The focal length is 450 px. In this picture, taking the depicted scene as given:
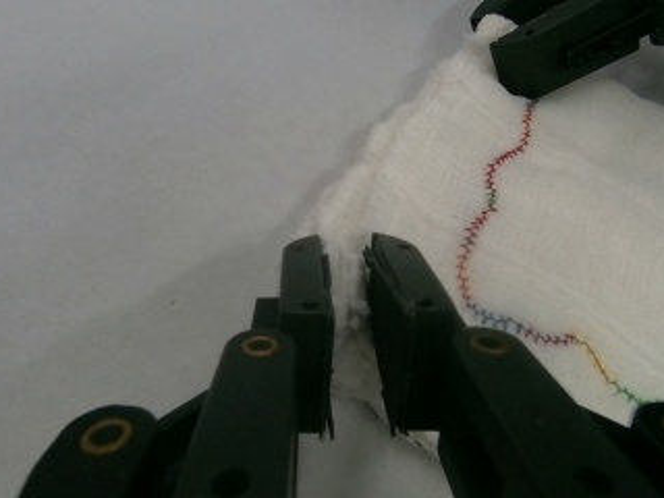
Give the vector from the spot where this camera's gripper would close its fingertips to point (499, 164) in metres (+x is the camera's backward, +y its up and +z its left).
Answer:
(-0.008, 0.030, -0.043)

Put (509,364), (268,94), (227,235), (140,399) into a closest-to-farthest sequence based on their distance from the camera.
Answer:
(509,364) → (140,399) → (227,235) → (268,94)

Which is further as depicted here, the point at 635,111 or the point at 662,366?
the point at 635,111

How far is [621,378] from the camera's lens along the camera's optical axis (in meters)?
0.100

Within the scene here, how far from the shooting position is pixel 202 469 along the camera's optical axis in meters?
0.047

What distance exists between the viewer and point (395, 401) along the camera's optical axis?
0.077 m

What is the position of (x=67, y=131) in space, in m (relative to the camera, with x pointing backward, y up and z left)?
(-0.115, 0.031, 0.071)

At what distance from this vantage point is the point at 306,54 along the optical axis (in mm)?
153

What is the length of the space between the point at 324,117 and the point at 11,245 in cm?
9.4

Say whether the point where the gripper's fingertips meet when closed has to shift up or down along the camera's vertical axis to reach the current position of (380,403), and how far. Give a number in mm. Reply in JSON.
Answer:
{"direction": "down", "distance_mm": 25}

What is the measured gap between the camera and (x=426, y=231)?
0.103 m

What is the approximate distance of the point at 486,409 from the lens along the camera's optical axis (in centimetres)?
5.6

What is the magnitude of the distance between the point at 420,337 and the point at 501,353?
0.012 metres

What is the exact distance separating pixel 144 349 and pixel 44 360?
0.80 inches

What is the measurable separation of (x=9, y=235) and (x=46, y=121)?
3.4 centimetres

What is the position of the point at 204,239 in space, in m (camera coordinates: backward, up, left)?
(-0.114, 0.002, 0.033)

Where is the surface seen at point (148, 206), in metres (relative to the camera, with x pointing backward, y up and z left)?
(-0.113, 0.011, 0.048)

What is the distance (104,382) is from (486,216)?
94 mm

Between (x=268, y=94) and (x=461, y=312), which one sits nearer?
(x=461, y=312)

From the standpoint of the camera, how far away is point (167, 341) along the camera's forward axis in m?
0.101

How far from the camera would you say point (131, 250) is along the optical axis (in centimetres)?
10.7

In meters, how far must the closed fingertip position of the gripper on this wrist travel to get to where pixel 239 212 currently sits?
0.032

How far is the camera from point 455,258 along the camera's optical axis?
10.2 cm

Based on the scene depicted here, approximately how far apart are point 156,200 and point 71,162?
0.024 metres

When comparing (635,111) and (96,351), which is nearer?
(96,351)

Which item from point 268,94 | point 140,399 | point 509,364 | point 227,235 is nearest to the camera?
point 509,364

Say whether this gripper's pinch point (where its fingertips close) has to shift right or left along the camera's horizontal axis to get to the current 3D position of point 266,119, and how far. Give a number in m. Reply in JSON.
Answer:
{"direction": "left", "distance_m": 0.021}
